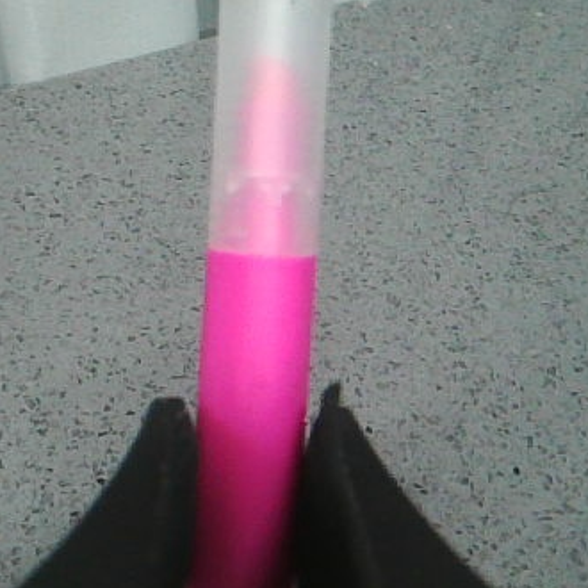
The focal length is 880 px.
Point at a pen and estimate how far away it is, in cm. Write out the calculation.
Position in the image: (266, 179)
Opposite edges: (203, 333), (310, 339)
Size in the image = √((310 − 203)² + (339 − 333)²) = 107 px
True size ≈ 1.3 cm
Depth = focal length × true size ÷ size in the image = 880 × 1.3 ÷ 107 = 10.7 cm
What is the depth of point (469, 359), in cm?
30.4
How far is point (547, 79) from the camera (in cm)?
42.6
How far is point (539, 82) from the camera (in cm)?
42.3
